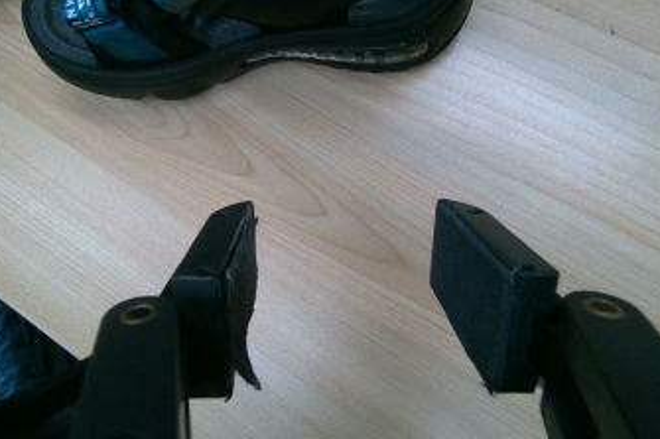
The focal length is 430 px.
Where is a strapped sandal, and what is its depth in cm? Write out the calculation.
Location: (158, 30)
Endpoints: (28, 32), (456, 32)
Size in pixels = 456 − 28 = 428 px
Actual size ≈ 17.9 cm
Depth = focal length × actual size ÷ size in pixels = 430 × 17.9 ÷ 428 = 18.0 cm
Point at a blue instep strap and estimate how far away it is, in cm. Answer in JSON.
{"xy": [121, 42], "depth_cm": 16.4}
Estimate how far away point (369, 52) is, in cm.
17.9
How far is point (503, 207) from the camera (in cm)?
18.1
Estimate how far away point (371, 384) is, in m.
0.180
